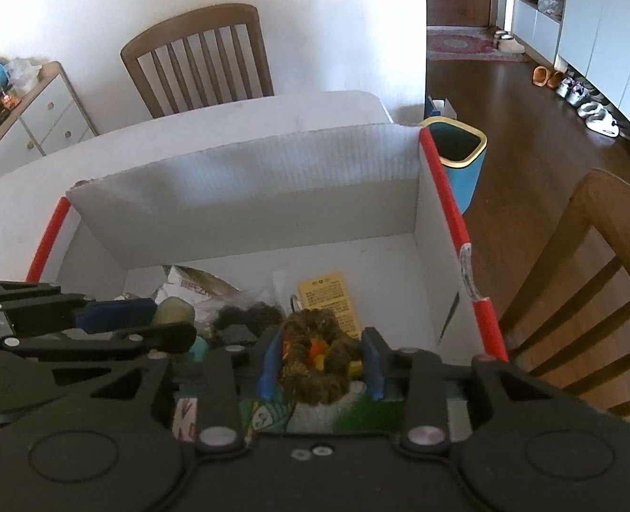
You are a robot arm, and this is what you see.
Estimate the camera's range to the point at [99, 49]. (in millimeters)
Maybe 916 millimeters.
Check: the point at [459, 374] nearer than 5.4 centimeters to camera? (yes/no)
no
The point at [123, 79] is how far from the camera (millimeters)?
I'd say 1037 millimeters.
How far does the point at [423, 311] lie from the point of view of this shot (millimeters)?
Approximately 250 millimeters.
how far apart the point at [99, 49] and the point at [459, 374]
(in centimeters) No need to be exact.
About 139 centimeters apart.
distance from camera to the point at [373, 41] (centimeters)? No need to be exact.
Close to 102 centimeters.
